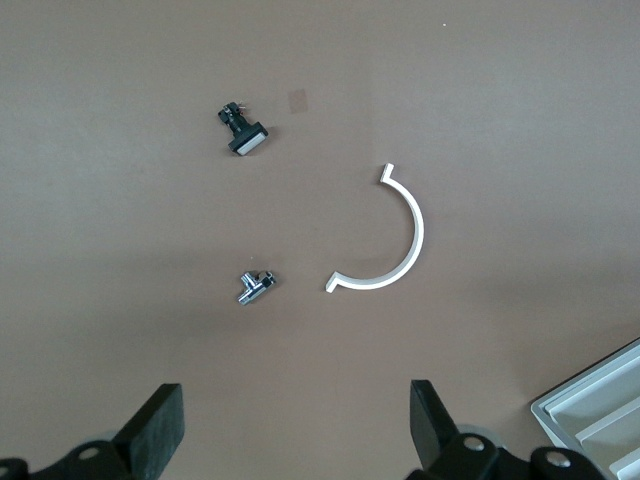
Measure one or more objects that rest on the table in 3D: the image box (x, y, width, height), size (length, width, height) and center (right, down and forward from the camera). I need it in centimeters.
metal tee fitting: [238, 271, 38, 34]; [6.2, 3.6, 1.7]; [-9.5, 6.3, 55.4] cm

